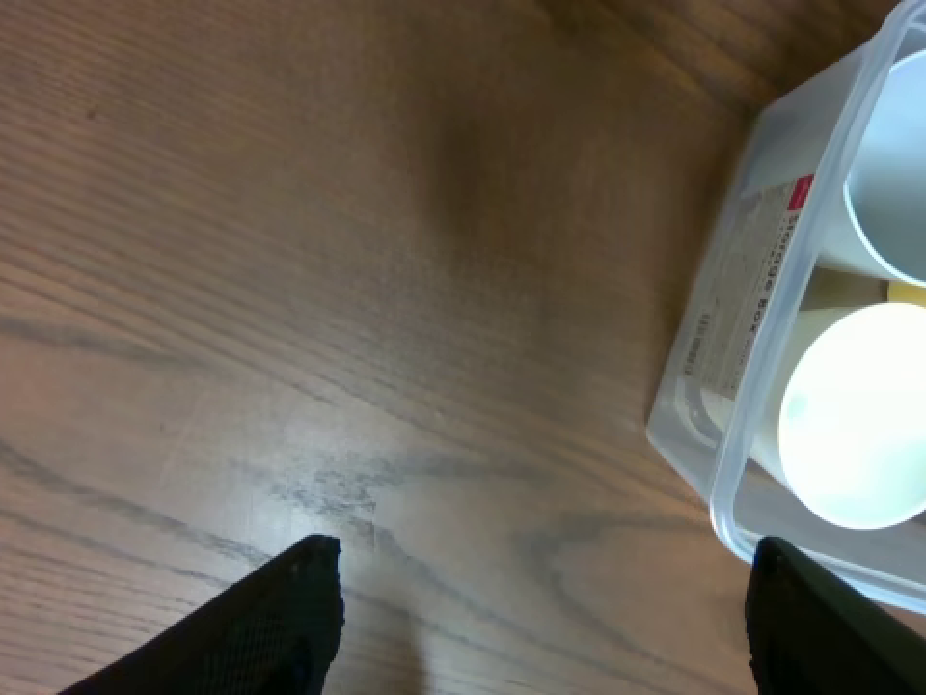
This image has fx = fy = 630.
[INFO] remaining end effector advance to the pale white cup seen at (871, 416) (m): 0.11
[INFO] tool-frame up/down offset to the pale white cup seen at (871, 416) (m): 0.04 down
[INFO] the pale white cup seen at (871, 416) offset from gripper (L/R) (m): 0.12 to the right
